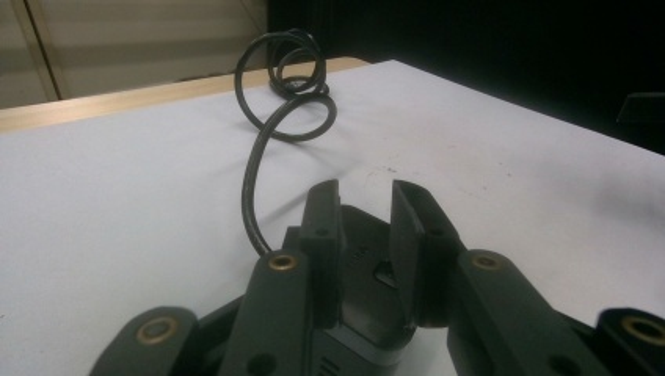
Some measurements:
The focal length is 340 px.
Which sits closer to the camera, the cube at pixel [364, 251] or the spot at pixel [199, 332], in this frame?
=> The spot at pixel [199, 332].
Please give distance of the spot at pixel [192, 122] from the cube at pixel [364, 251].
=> They're about 0.253 metres apart.
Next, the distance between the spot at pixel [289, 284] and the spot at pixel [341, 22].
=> Around 1.244 metres, point to point.
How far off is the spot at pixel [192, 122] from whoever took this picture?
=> Roughly 0.328 metres from the viewpoint.
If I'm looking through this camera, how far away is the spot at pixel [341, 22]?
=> Roughly 1.161 metres from the viewpoint.
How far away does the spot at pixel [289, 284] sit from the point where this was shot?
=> Depth: 0.065 metres.
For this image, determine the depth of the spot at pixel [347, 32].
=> Close to 1.145 metres.
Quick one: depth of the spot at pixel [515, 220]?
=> 0.279 metres, roughly.
